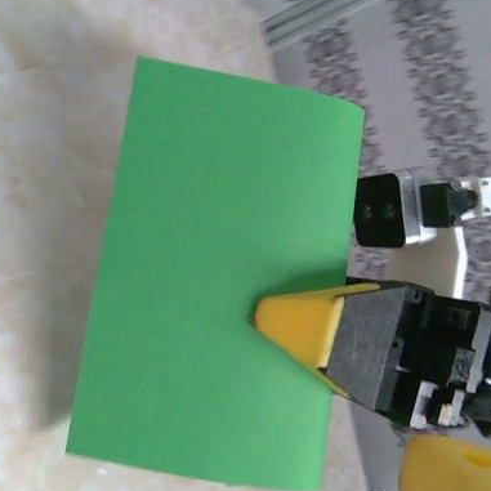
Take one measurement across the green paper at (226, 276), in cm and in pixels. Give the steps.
Physical span ≈ 19.0 cm
Endpoints: (191, 475), (261, 82)
Span in the image = √((261 - 191)² + (475 - 82)²) = 399 px
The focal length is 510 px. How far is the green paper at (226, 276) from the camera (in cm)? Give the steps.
Depth = focal length · physical span / span in the image = 510 · 19.0 / 399 = 24.3 cm
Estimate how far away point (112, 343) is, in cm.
23.4
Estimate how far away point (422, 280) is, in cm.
27.5
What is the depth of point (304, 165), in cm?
24.8
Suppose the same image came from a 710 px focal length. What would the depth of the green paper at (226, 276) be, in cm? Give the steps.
Depth = focal length · physical span / span in the image = 710 · 19.0 / 399 = 33.8 cm
